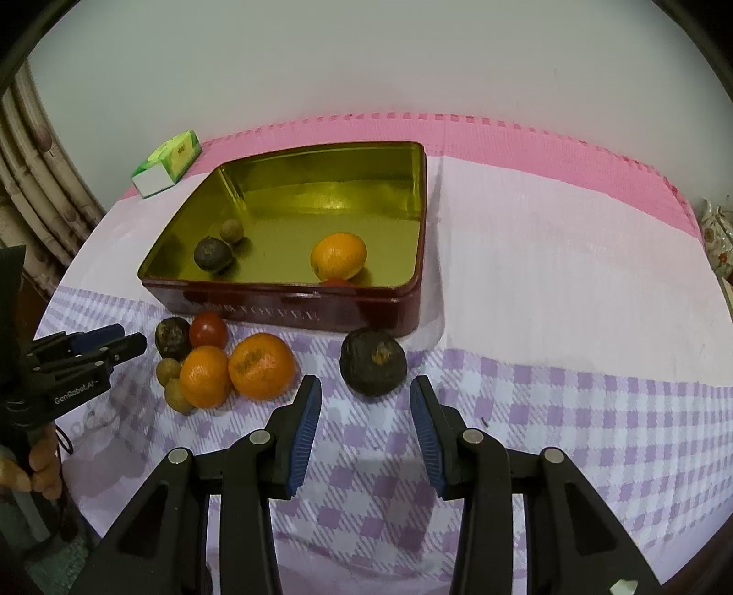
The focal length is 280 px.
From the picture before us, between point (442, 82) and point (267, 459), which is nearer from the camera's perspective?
point (267, 459)

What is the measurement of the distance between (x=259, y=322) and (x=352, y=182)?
179 millimetres

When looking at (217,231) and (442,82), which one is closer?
(217,231)

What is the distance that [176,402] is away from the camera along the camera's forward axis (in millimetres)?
157

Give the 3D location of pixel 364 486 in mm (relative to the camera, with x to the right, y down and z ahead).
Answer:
(0, 98, 137)

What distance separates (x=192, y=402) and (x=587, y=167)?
0.517 m

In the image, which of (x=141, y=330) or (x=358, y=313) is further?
(x=141, y=330)

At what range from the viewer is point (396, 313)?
0.160 metres

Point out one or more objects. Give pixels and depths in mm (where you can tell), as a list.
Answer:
- gold-lined red tin [298,314]: 178 mm
- partly hidden tomato [337,282]
- small brown fruit [230,230]: 242 mm
- separate dark fruit [374,362]: 151 mm
- dark wrinkled fruit [213,255]: 226 mm

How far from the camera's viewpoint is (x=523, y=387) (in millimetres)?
153

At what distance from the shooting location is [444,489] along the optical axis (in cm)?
6.4

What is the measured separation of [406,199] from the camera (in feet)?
0.841

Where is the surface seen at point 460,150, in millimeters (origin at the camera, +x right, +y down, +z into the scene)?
(122, -204, 302)

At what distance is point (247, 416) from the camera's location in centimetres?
16.7

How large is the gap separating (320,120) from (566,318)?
47.1cm

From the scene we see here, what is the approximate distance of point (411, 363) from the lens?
17.2 centimetres

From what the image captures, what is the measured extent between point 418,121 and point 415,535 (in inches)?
19.09

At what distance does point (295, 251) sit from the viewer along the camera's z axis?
9.39 inches
